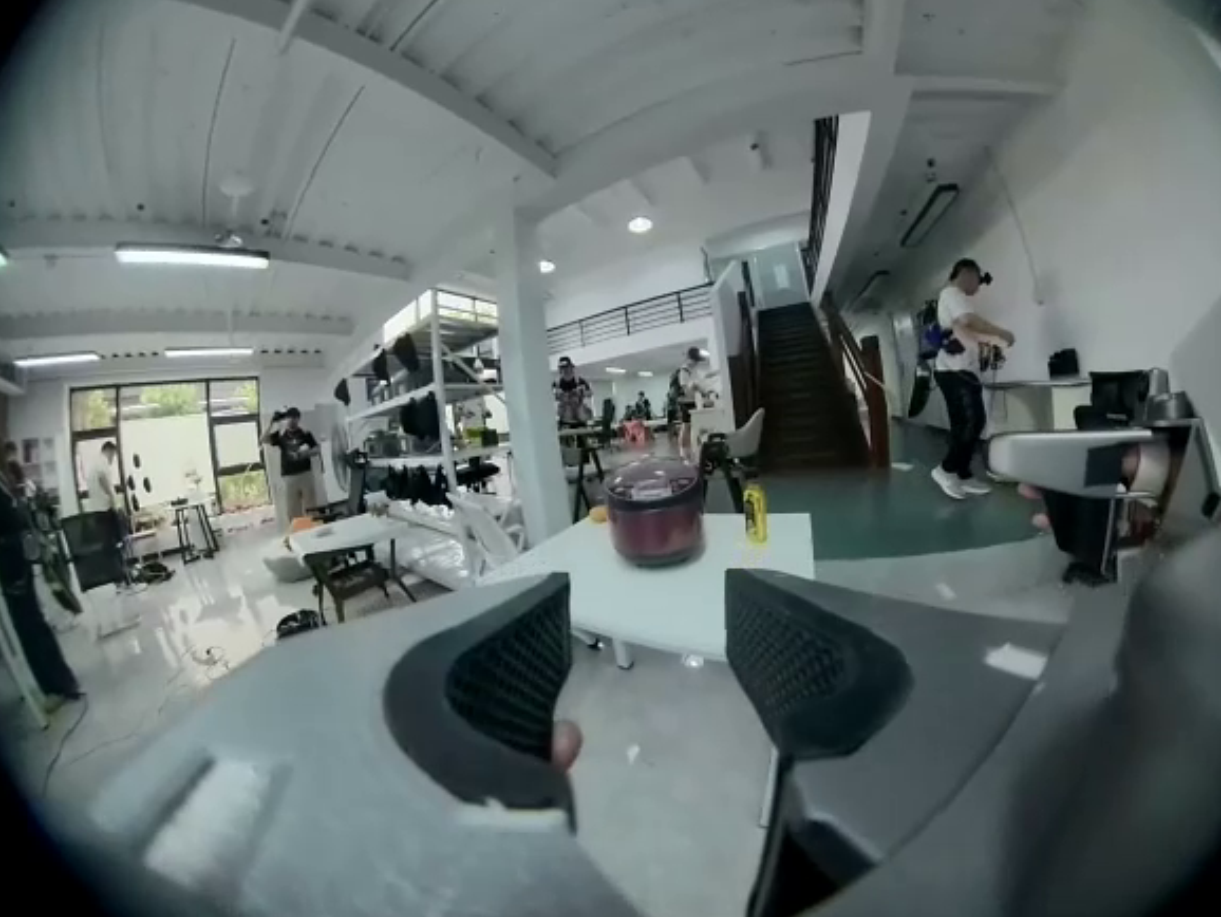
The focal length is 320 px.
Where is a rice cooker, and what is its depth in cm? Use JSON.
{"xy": [655, 516], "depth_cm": 67.1}
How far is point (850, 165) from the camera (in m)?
1.73
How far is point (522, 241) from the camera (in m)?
1.91
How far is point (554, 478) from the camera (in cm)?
201.6
